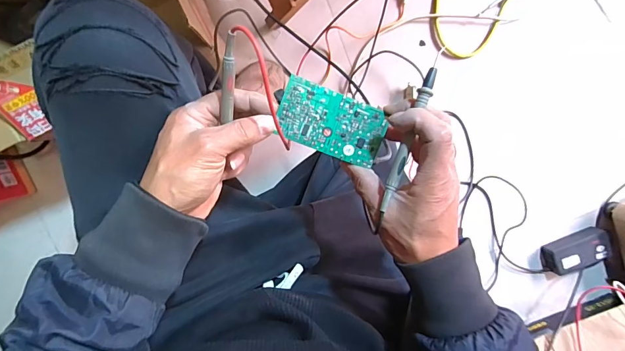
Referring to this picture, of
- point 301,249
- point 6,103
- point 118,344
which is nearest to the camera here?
point 118,344

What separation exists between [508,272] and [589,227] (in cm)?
22.0

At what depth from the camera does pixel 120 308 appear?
27.3cm

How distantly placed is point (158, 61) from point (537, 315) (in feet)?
3.396

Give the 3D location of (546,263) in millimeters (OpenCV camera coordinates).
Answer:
(582, 219, 922)

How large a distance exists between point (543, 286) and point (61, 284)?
1030mm

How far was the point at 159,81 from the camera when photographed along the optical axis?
1.084 ft

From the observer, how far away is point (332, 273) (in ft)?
1.512

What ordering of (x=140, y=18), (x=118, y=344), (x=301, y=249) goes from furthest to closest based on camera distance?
(x=301, y=249) → (x=140, y=18) → (x=118, y=344)

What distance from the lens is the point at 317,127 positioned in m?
0.341

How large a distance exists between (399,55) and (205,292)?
0.645 m

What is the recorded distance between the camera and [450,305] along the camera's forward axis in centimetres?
32.0

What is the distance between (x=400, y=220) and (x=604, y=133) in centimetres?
101.9

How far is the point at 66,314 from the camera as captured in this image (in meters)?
0.265

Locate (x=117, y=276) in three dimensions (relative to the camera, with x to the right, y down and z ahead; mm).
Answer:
(-146, 76, 282)

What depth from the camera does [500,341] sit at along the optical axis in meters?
0.304

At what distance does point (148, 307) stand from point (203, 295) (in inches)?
4.40

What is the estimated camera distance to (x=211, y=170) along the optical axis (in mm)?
304

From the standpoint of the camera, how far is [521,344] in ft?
1.037

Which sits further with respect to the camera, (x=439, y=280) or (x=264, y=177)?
(x=264, y=177)

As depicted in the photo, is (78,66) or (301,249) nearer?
(78,66)

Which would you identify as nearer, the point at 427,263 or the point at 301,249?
the point at 427,263

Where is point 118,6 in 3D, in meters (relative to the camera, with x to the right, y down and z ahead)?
(-0.161, -0.140, 0.312)
